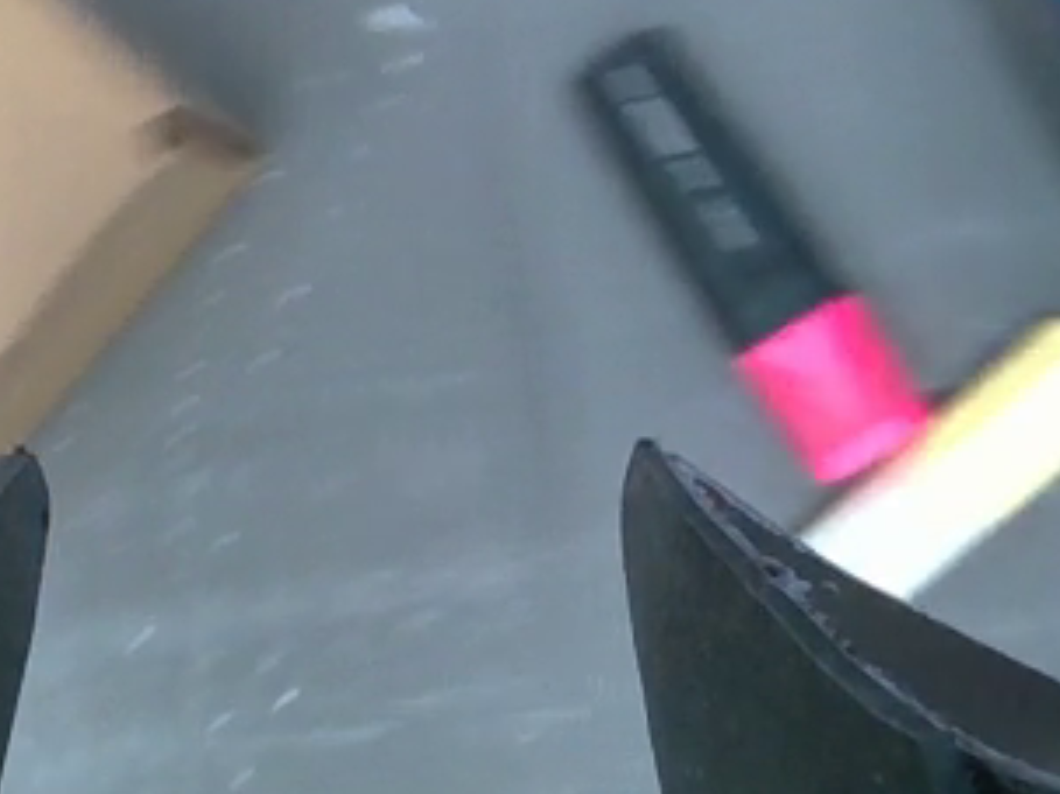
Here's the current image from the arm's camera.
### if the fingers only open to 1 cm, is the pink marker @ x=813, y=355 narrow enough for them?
no

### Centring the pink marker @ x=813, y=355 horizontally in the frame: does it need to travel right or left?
left

